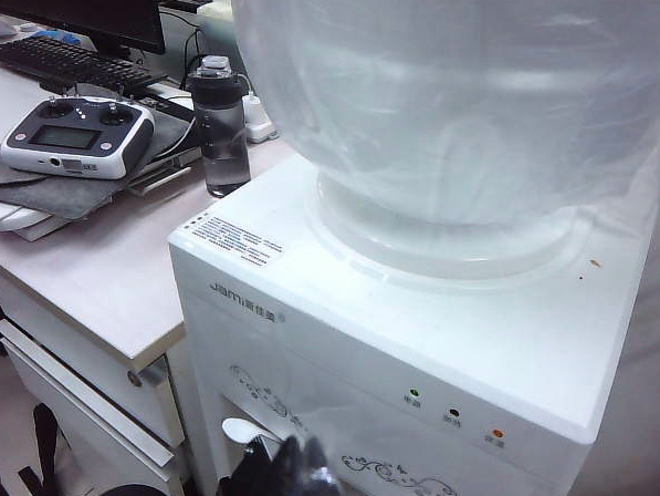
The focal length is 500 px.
Could you check if the black keyboard near (63,59) is closer to the camera than 50 centimetres?
=> No
camera to the black lid near (216,90) distance pls
Reply in plain English.
=> In this image, the depth of the black lid near (216,90) is roughly 69.8 centimetres.
What's the depth to pixel (504,103)? Reply in plain English.
=> From where the picture was taken, pixel (504,103) is about 22.4 centimetres away.
What's the camera depth reading for the dark monitor near (80,4)? Reply in plain English.
=> Looking through the camera, the dark monitor near (80,4) is about 95.8 centimetres away.
Tell me which of pixel (29,7) and the small screen near (76,136) is more distant from the lens. Reply in plain English.
=> Seen from the camera, of pixel (29,7) and the small screen near (76,136) the further one is pixel (29,7).
